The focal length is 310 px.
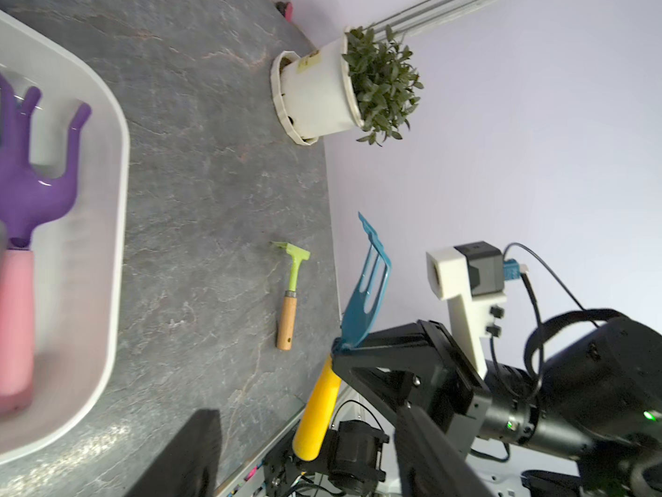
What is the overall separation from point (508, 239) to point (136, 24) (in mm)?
704

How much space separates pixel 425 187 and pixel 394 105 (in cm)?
24.6

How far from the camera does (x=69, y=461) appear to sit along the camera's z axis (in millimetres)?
234

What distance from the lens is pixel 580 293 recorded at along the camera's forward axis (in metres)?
0.636

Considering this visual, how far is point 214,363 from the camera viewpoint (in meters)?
0.379

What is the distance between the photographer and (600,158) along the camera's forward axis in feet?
2.031

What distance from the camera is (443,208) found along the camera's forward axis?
0.725 meters

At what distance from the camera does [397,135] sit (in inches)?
24.31

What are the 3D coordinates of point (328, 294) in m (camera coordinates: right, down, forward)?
(-0.007, 0.094, 0.695)

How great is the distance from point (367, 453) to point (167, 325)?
0.325m

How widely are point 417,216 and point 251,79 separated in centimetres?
44.9

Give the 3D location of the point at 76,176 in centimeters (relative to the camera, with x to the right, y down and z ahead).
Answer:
(-20.6, -5.4, 23.7)

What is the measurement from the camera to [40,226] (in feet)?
0.747

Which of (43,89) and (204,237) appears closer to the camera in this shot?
(43,89)

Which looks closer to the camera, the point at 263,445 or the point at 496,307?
the point at 496,307

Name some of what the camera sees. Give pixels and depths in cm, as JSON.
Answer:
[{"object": "green hoe", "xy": [291, 300], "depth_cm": 50.2}]

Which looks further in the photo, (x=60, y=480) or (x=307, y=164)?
(x=307, y=164)

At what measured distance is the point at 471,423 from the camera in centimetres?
20.5
